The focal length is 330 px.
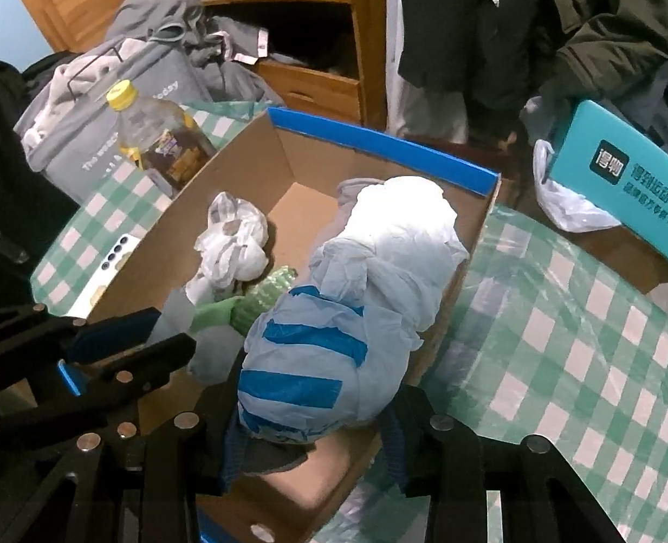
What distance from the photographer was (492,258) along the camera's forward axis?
11.72 inches

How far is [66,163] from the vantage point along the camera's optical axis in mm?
399

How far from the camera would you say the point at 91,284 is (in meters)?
0.353

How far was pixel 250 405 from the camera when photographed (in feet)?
0.253

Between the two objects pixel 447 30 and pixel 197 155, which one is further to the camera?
pixel 447 30

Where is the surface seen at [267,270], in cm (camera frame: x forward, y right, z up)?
(33.6, -6.7, 0.1)

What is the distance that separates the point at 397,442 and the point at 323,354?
0.101 ft

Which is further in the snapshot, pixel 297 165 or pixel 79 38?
pixel 79 38

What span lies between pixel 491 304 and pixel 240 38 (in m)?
0.936

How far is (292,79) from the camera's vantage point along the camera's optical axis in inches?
31.30

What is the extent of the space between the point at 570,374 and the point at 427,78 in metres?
0.452

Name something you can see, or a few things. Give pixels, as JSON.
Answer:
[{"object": "green-and-white checked cloth", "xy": [596, 359]}]

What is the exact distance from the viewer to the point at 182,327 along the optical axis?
0.156m

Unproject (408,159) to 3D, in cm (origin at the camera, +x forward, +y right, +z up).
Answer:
(25.2, 6.0, 8.9)

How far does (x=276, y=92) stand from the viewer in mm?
862

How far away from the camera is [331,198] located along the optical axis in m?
0.365

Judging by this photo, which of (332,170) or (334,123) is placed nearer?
(334,123)

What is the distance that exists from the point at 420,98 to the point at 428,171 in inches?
19.08
